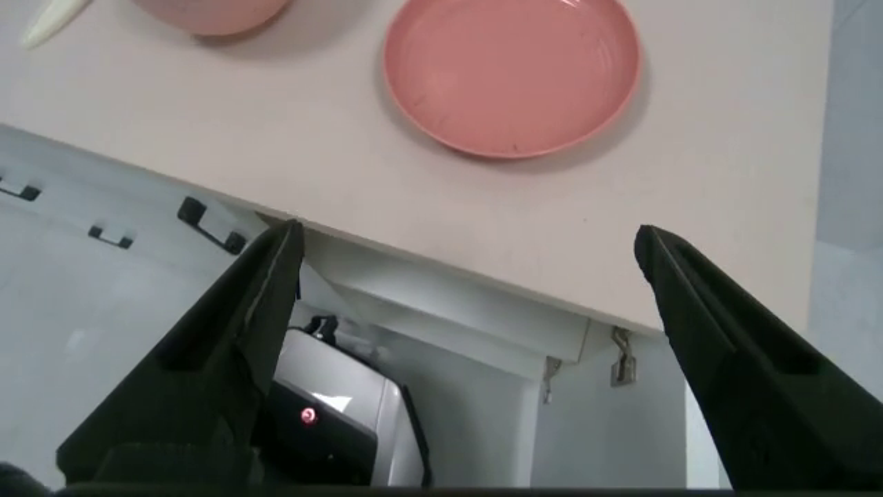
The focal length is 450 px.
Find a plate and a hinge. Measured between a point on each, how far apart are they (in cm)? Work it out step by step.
Plate: pixel (513, 72), depth ≈ 33.9 cm
Hinge: pixel (622, 362), depth ≈ 39.7 cm
Offset in the image plane ≈ 25.5 cm
Depth offset = 39.7 − 33.9 = 5.8 cm
Straight-line distance = √(offset in the image plane² + depth offset²) = √(25.5² + 5.8²) = 26.2 cm
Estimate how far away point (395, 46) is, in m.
0.337
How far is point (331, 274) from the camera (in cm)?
68.5
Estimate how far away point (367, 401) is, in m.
1.009
